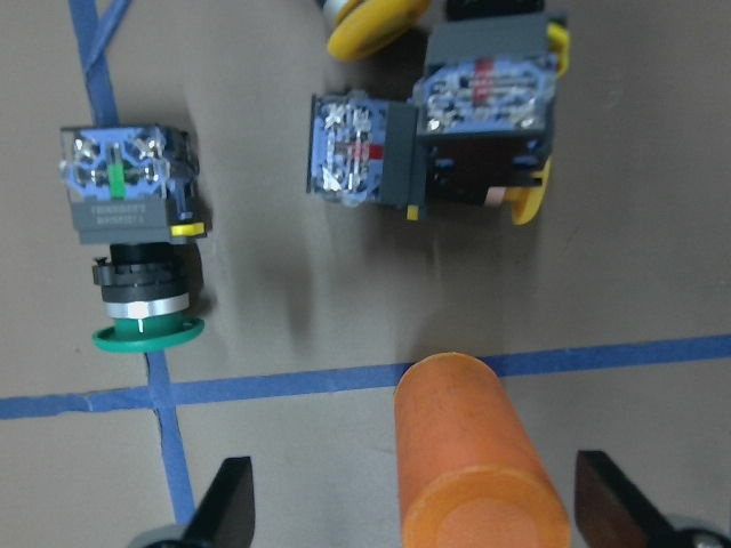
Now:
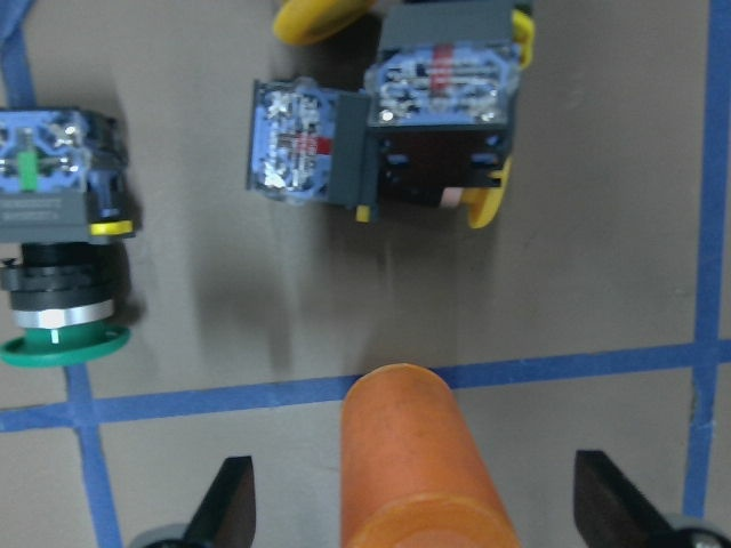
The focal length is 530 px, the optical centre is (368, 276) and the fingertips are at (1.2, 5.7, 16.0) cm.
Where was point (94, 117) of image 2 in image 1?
[170, 131]
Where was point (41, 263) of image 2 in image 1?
[128, 261]
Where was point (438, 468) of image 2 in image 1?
[489, 444]
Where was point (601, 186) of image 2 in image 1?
[641, 182]
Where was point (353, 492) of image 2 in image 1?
[409, 467]
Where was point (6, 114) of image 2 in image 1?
[96, 132]
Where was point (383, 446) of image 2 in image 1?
[436, 425]
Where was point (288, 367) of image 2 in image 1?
[344, 355]
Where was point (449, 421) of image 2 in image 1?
[498, 404]
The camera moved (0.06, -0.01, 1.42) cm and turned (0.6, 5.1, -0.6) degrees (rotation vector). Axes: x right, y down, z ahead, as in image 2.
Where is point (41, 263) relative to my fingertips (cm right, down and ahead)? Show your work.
Same point in image 1: (128, 261)
Lens distortion: small
Corrected for the turn = (128, 261) rotated by (-0.6, -5.1, 0.6) degrees = (69, 263)
Disparity in x = 69 − 41 = 28 px
Pixels from centre = 69 − 368 = -299 px
Depth = (focal length × move right − pixels from centre × move ahead) ÷ disparity = (530 × 0.06 − (-299) × 1.42) ÷ 28 = (31.8 − (-424.58)) ÷ 28 = 456.38 ÷ 28 = 16.3 cm
Right of the camera = (x − centre x) × depth ÷ focal length = (41 − 368) × 16.3 ÷ 530 = -10.1 cm
Down from the camera = (y − centre y) × depth ÷ focal length = (263 − 276) × 16.3 ÷ 530 = -0.4 cm
From the fingertips = (right, down, depth) − fingertips = (-10.1, -0.4, 16.3) − (1.2, 5.7, 16.0) = (-11.3, -6.1, 0.3) cm
Is that point where the fingertips would close? no
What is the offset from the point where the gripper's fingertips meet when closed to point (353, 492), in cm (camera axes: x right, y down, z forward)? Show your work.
Same point in image 1: (409, 467)
Lens distortion: small
Corrected for the turn = (409, 467) rotated by (-0.6, -5.1, 0.6) degrees = (360, 473)
Disparity in y = 473 − 492 = -19 px
Pixels from centre = 473 − 276 = 197 px
Depth = (focal length × move down − pixels from centre × move ahead) ÷ disparity = (530 × (-0.01) − 197 × 1.42) ÷ (-19) = (-5.3 − 279.74) ÷ (-19) = -285.04 ÷ (-19) = 15.0 cm
Right of the camera = (x − centre x) × depth ÷ focal length = (353 − 368) × 15.0 ÷ 530 = -0.4 cm
Down from the camera = (y − centre y) × depth ÷ focal length = (492 − 276) × 15.0 ÷ 530 = 6.1 cm
From the fingertips = (right, down, depth) − fingertips = (-0.4, 6.1, 15.0) − (1.2, 5.7, 16.0) = (-1.6, 0.4, -1.0) cm
Is that point where the fingertips would close? yes
